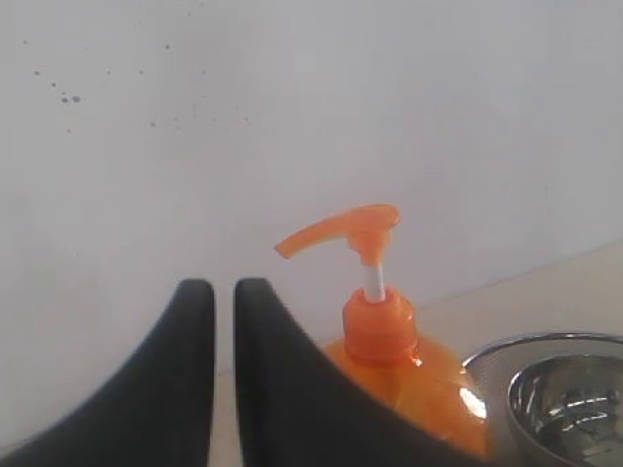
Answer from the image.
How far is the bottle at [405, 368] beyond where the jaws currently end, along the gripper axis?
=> Roughly 7.3 inches ahead of the tips.
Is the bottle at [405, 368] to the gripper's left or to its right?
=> From what I can see, right.
